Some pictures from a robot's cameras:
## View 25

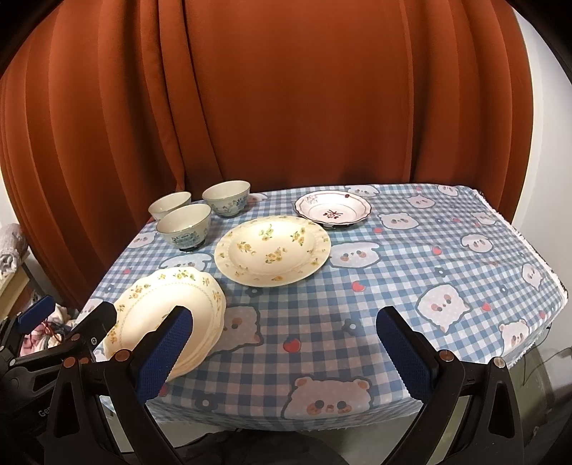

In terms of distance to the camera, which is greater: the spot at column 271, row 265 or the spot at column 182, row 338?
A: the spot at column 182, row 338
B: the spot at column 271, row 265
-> B
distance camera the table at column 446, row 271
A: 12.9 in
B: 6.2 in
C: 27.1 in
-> A
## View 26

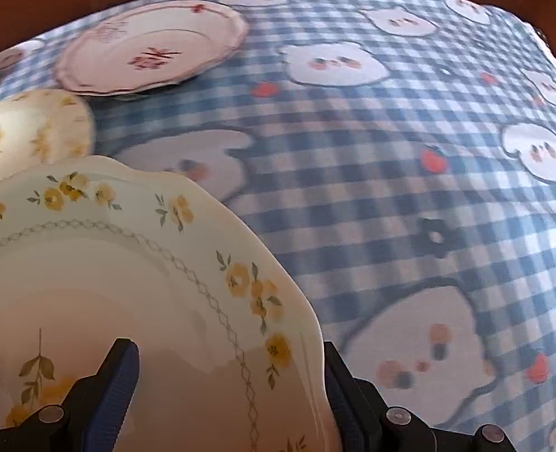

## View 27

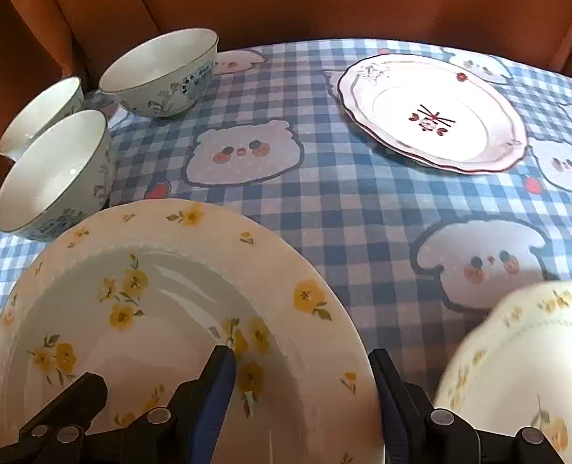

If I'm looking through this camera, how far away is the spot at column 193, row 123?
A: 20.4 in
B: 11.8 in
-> B
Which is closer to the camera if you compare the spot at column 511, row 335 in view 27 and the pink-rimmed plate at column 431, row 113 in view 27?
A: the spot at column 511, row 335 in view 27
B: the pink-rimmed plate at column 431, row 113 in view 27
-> A
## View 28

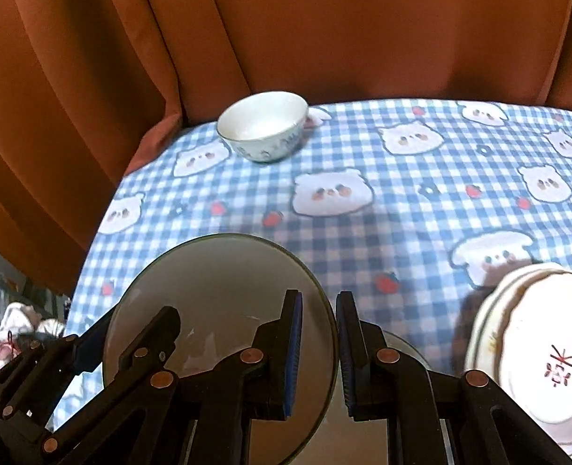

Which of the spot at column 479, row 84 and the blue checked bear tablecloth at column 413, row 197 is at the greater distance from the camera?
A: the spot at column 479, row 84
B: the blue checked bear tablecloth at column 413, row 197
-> A
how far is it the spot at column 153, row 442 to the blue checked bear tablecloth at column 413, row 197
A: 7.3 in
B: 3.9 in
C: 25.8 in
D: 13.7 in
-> D
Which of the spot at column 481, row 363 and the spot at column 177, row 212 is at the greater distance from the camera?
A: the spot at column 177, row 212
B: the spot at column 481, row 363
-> A
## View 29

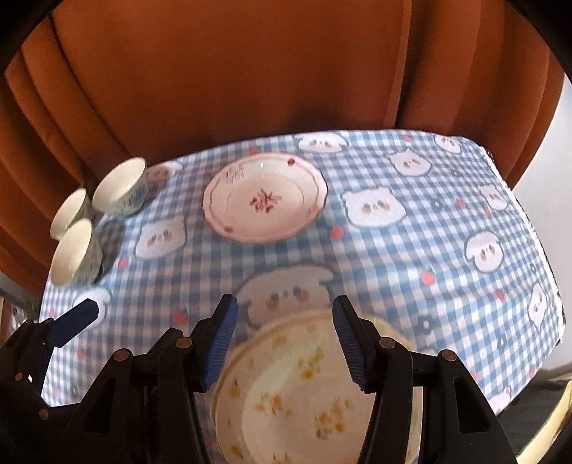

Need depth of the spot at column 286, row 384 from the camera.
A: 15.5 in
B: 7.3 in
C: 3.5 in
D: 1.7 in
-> B
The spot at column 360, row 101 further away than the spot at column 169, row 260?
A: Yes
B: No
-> A
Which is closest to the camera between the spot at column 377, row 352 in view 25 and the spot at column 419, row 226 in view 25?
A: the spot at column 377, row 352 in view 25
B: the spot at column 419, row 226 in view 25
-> A
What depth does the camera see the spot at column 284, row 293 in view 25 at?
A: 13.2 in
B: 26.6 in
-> A
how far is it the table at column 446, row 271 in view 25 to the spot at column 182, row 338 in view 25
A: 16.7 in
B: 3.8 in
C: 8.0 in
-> A
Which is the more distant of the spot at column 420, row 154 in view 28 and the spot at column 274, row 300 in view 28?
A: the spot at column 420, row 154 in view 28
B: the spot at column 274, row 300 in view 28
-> A
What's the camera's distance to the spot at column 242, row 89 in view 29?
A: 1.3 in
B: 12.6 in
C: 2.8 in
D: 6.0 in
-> B
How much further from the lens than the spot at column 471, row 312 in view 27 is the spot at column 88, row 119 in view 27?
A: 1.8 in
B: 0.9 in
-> A
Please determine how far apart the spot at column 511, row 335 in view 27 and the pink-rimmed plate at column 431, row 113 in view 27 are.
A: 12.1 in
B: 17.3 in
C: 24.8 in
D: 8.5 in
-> D
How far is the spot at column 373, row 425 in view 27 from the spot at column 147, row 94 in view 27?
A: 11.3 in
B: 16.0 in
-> A
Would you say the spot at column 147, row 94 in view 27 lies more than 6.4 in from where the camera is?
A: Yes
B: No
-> A
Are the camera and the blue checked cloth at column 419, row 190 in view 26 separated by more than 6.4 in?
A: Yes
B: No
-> A
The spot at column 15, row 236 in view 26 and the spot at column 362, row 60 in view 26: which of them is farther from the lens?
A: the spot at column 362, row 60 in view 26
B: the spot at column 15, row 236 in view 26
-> A
